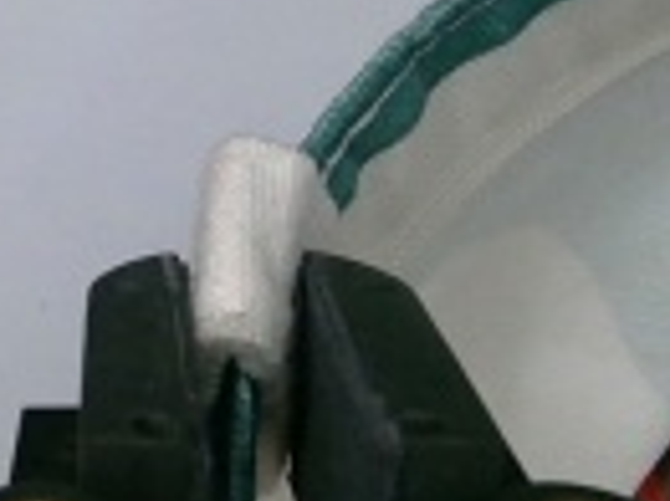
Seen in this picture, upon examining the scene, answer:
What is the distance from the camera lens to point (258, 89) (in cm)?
34.0

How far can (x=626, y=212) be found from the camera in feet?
0.584

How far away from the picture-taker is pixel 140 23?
356 millimetres

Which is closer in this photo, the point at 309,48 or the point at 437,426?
the point at 437,426

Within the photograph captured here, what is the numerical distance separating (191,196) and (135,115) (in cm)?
3.7

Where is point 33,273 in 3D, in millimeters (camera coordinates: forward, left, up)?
(319, 89, -7)

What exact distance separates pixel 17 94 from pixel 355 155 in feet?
0.844

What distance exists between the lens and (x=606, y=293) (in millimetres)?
183

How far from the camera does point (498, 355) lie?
17.5 centimetres

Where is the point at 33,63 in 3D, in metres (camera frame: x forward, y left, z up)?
(0.354, 0.099, 0.061)

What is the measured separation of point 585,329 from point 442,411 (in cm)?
11.0

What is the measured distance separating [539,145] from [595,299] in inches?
1.50

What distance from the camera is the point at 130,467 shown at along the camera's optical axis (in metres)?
0.075

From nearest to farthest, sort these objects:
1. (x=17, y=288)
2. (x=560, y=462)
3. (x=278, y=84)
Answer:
(x=560, y=462) < (x=17, y=288) < (x=278, y=84)

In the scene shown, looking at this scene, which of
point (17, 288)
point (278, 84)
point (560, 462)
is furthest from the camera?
point (278, 84)

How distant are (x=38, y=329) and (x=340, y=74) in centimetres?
11.7

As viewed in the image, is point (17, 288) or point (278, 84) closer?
point (17, 288)

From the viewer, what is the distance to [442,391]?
0.082 metres

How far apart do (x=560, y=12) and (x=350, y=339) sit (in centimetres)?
6.0

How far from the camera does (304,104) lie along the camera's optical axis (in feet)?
1.100

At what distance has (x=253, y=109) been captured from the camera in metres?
0.337

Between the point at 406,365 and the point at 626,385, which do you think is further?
the point at 626,385

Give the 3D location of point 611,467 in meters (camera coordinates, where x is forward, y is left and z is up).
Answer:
(0.192, -0.044, -0.036)
